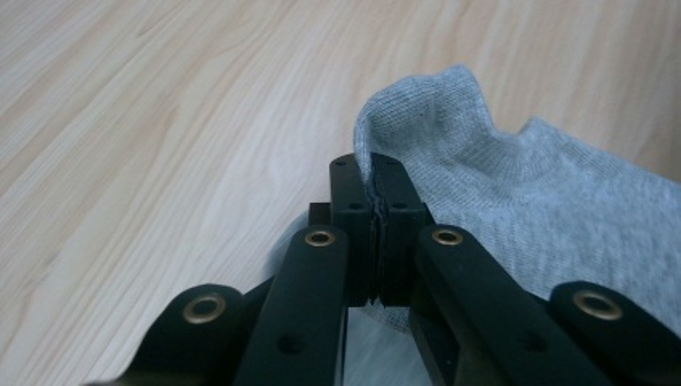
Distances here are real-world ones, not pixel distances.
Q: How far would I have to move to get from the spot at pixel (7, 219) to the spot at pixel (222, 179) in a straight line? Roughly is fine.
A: Approx. 0.12 metres.
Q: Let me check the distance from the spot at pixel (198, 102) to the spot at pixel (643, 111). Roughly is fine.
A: Approx. 0.23 metres.
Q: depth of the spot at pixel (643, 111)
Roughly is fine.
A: Approx. 0.17 metres.
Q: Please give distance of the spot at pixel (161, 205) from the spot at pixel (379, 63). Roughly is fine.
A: Approx. 0.14 metres.
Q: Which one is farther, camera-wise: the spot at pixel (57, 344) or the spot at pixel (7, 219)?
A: The spot at pixel (7, 219).
